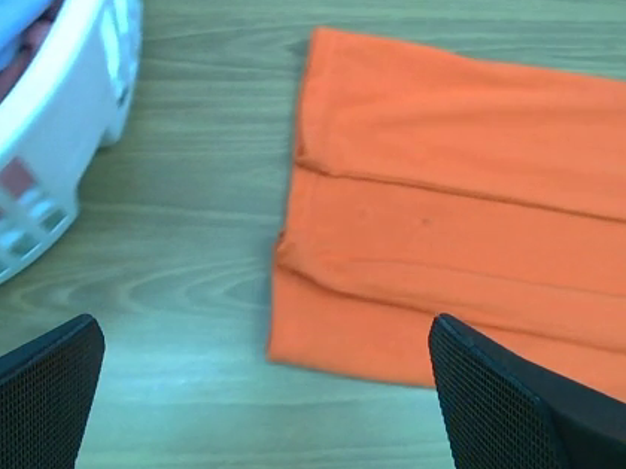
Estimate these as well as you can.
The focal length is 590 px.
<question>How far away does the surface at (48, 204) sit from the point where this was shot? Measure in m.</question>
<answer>0.293 m, roughly.</answer>
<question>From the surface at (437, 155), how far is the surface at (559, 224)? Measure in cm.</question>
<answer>I get 9.0 cm.</answer>
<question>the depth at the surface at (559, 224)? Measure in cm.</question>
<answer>Somewhere near 38.4 cm.</answer>
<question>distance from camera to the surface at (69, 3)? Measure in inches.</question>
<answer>The surface at (69, 3) sits about 8.4 in away.</answer>
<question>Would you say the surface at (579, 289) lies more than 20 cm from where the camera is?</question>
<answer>yes</answer>
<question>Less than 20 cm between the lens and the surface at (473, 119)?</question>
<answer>no</answer>
